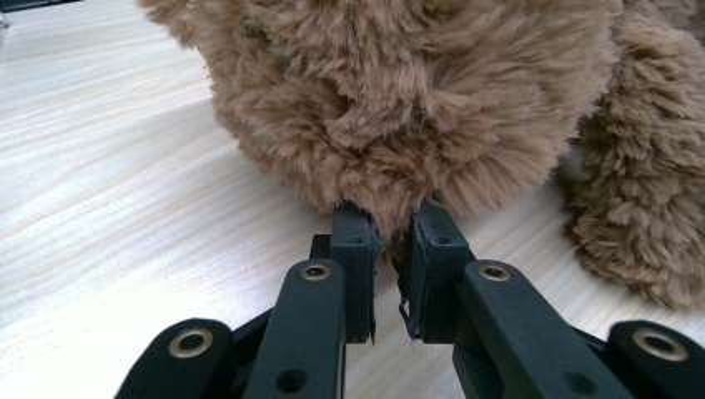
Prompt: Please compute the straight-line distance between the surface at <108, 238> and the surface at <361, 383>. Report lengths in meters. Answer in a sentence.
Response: In the real scene, the surface at <108, 238> and the surface at <361, 383> are separated by 0.11 m, point to point.

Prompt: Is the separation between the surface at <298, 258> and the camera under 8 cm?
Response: No.

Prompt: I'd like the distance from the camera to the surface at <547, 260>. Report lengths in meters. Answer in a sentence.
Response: The z-distance from the camera to the surface at <547, 260> is 0.14 m.

